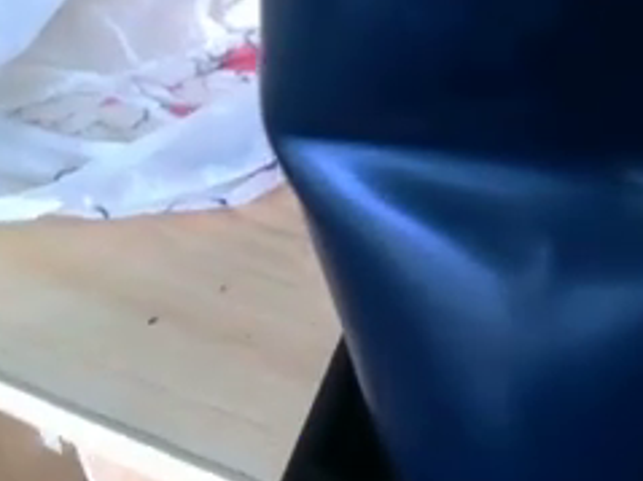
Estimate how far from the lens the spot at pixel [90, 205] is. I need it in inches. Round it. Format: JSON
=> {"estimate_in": 16}
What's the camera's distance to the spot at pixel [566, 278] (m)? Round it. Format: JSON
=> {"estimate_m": 0.05}
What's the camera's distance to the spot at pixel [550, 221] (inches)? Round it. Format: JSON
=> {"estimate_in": 2}
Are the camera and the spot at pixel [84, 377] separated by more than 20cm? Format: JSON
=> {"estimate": true}
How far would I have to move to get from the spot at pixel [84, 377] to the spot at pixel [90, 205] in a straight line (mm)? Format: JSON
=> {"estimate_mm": 84}
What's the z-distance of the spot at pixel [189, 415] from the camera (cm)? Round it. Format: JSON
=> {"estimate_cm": 34}
